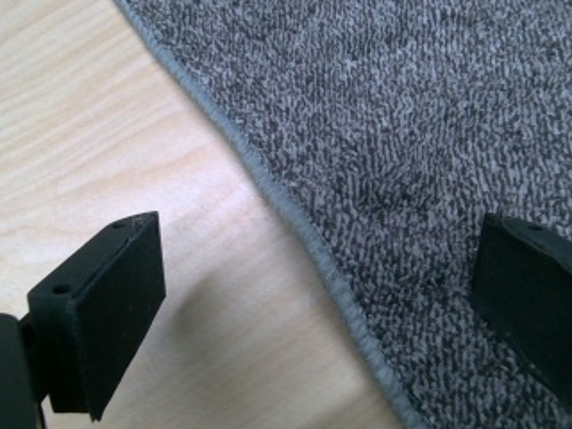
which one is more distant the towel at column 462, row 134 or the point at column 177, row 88 The point at column 177, row 88
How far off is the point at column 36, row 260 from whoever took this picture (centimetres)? 11.4 centimetres
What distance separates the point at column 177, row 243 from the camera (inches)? 4.4 inches
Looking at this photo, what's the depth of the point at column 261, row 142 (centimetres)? 11.6 centimetres
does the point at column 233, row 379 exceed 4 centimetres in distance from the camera Yep
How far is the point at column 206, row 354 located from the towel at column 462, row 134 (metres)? 0.089 metres
